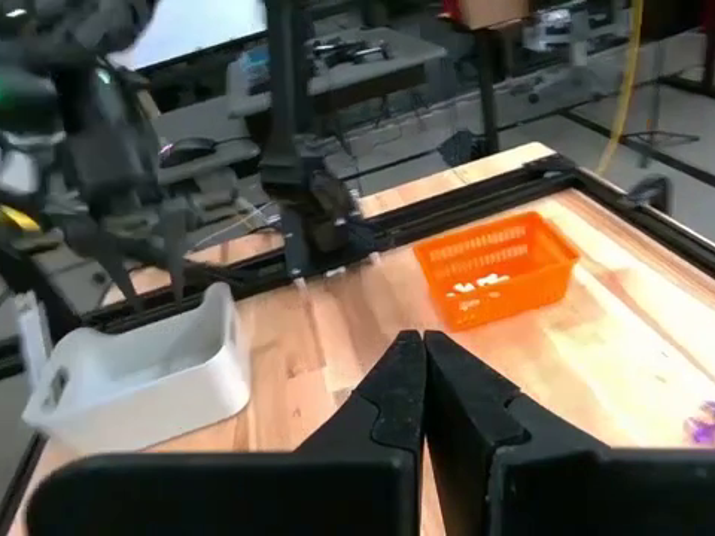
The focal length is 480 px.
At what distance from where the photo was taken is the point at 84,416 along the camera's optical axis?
44.4 cm

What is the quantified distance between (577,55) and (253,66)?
9.137ft

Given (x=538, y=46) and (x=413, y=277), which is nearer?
(x=413, y=277)

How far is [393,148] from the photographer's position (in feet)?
10.484

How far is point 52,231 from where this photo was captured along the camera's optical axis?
1.257ft

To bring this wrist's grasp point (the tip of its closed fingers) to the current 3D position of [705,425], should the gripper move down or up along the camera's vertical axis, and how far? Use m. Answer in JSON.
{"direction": "down", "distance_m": 0.103}

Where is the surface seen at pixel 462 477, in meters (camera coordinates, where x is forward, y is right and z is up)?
(0.071, 0.016, -0.031)

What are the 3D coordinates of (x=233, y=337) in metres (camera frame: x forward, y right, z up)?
(0.502, -0.127, -0.071)

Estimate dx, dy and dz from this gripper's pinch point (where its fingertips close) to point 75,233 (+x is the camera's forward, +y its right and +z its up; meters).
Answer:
(0.273, -0.234, 0.045)

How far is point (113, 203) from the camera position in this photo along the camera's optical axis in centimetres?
38.9

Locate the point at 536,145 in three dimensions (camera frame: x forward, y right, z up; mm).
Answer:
(813, 310, 211)

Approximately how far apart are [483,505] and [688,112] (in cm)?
328.9

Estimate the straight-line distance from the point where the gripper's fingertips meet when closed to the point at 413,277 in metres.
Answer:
0.503

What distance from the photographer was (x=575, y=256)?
474 millimetres

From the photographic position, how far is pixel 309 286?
25.66 inches

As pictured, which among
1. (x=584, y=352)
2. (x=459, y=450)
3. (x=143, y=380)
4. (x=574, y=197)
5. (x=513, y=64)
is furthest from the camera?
(x=513, y=64)

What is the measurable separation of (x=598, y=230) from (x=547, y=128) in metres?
2.622

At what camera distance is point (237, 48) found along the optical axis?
289.3 cm

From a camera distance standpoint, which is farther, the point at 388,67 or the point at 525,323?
the point at 388,67

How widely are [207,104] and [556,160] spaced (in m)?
1.005

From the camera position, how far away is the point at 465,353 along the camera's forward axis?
0.089 m

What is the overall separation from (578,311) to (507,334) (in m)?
0.078

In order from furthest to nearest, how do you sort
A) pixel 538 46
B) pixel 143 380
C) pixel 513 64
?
pixel 513 64
pixel 538 46
pixel 143 380

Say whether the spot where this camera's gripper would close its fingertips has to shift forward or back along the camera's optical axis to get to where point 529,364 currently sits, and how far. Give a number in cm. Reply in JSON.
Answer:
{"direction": "forward", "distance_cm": 34.0}

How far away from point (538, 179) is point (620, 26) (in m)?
2.929

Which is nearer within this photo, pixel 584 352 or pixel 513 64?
pixel 584 352

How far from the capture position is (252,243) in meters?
0.798
